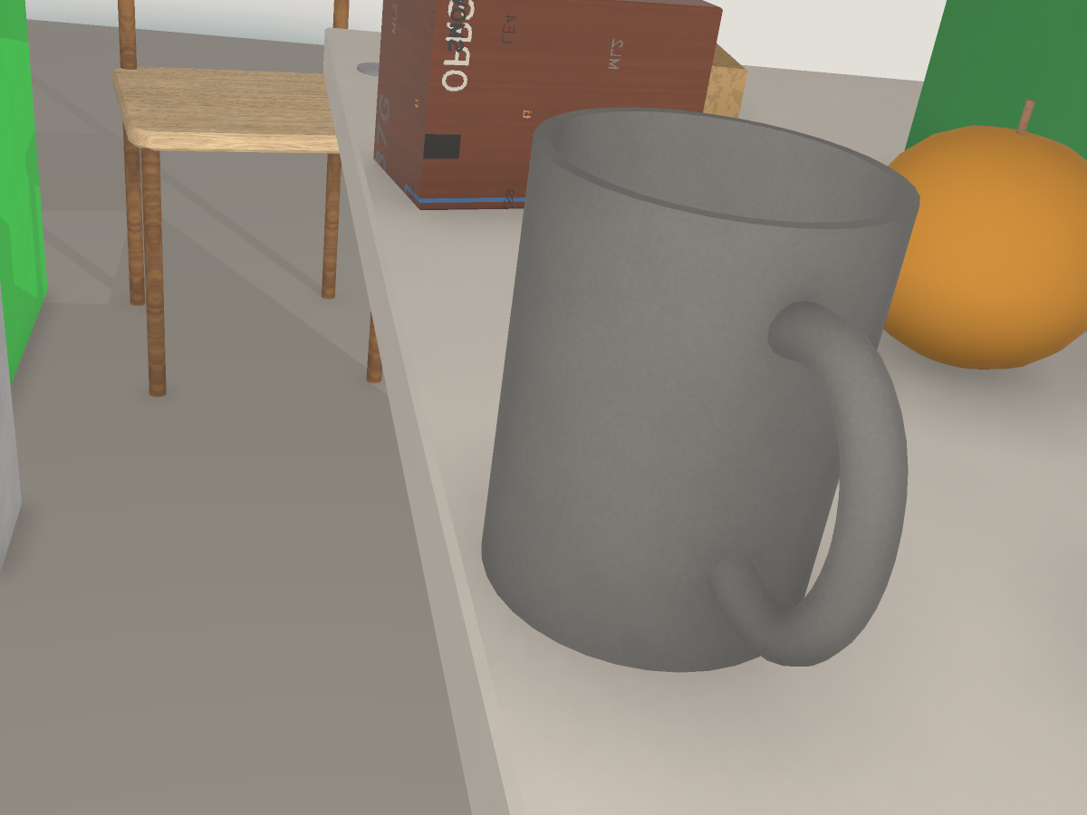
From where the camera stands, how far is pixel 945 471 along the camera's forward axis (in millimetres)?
311

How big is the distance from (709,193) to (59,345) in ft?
6.746

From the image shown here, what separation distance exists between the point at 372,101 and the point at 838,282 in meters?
0.426

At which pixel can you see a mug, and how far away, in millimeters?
[698,391], 195 millimeters

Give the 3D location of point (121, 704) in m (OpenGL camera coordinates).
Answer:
(-0.489, -0.345, -1.342)

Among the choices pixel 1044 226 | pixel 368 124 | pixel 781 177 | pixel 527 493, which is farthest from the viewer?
pixel 368 124

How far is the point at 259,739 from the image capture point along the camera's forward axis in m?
1.323

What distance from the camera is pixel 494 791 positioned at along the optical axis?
0.203m

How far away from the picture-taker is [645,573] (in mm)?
213

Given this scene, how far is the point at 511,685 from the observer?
21.5 centimetres

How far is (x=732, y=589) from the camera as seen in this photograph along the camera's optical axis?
0.208m

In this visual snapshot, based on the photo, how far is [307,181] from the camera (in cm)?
307.1

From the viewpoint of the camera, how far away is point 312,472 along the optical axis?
1830 millimetres

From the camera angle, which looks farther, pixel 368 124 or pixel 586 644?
pixel 368 124

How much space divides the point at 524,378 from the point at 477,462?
0.233 ft

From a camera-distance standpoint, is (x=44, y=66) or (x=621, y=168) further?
(x=44, y=66)

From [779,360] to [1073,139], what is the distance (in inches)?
11.94

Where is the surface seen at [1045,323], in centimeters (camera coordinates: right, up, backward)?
(14.7, 2.5, -33.8)
